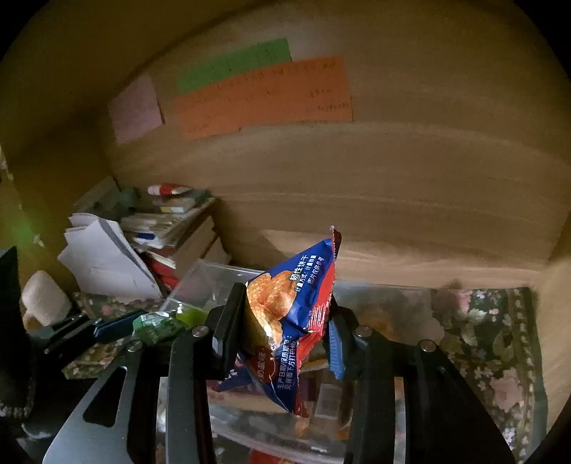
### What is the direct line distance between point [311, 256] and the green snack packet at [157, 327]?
11.8 cm

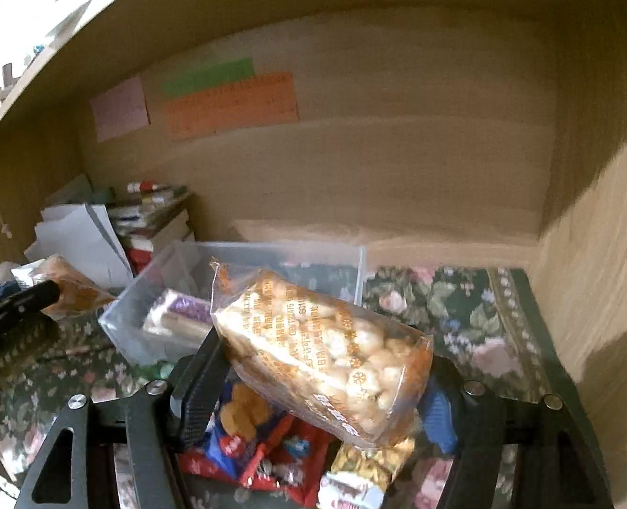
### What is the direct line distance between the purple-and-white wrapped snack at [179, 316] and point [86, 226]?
23.4 cm

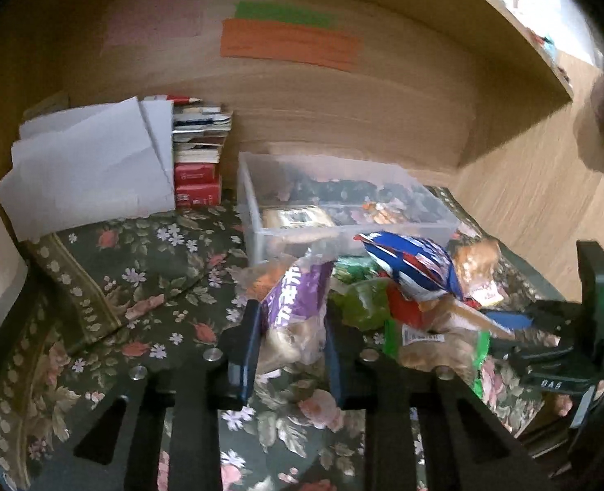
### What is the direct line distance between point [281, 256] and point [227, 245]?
8.3 cm

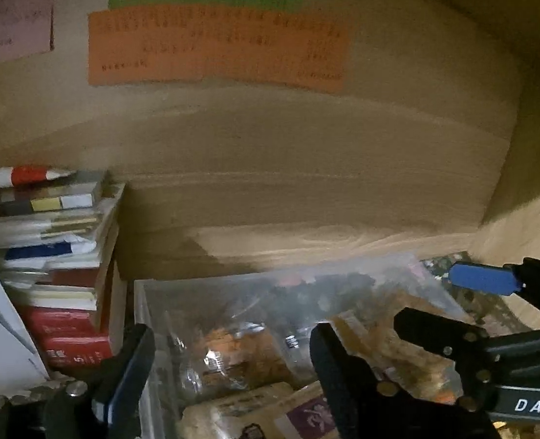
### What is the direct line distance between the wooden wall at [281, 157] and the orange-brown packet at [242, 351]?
16.4 cm

